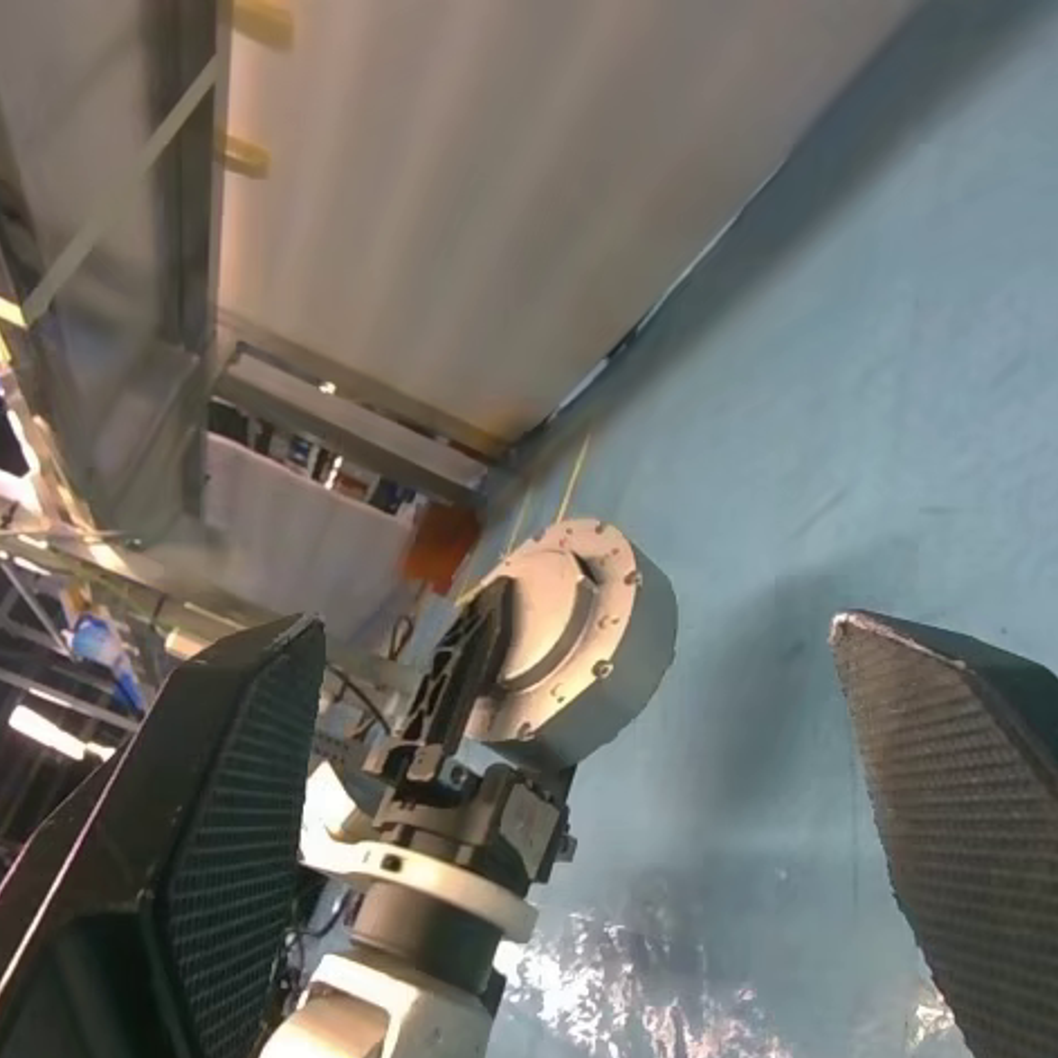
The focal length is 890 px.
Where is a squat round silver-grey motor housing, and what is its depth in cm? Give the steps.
Location: (594, 607)
Edge pixels: (565, 767), (584, 520)
Size in the image = sqrt((584 - 565)**2 + (767 - 520)**2) = 248 px
Real size ~ 8.6 cm
Depth = focal length * real size / size in the image = 890 * 8.6 / 248 = 30.9 cm
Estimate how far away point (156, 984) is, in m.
0.06
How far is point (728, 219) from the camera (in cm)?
70.1
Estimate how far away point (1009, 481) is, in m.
0.28
